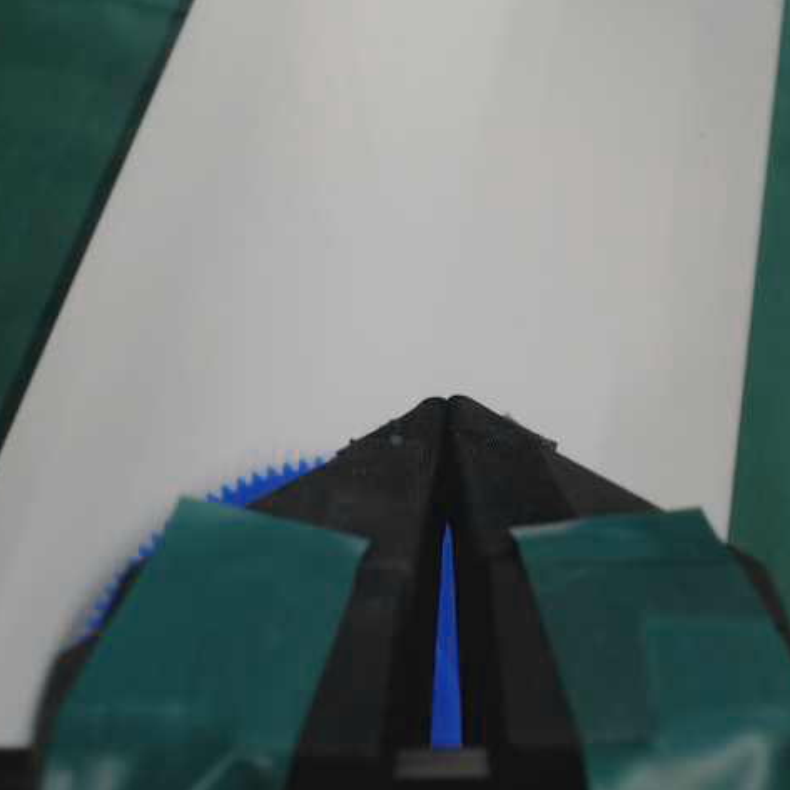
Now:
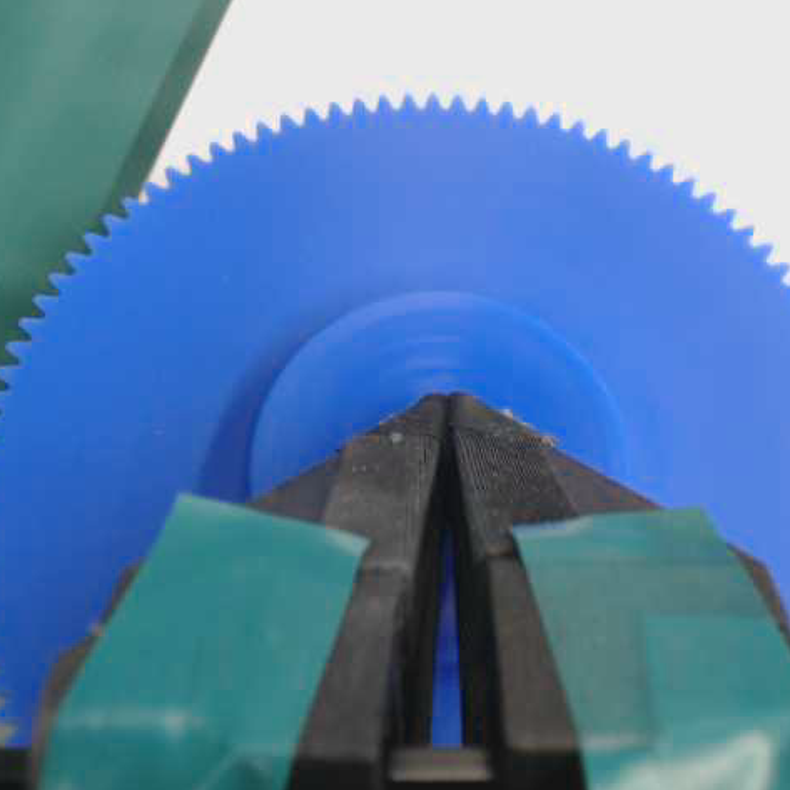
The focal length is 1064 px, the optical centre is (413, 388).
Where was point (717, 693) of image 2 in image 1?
on the gripper
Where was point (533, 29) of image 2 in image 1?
out of view
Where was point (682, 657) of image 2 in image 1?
on the gripper
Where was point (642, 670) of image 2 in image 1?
on the gripper
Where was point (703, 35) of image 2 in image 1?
out of view
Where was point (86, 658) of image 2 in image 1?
on the gripper
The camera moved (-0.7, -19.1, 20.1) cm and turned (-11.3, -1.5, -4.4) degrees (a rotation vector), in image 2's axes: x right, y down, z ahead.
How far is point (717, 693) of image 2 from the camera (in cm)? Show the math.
Match in image 1: it moves with the camera, so can't triangulate
Depth by eye ≈ 6.7 cm
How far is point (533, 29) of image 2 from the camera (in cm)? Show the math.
Match in image 1: out of view, so can't triangulate
Depth by eye ≈ 21.4 cm
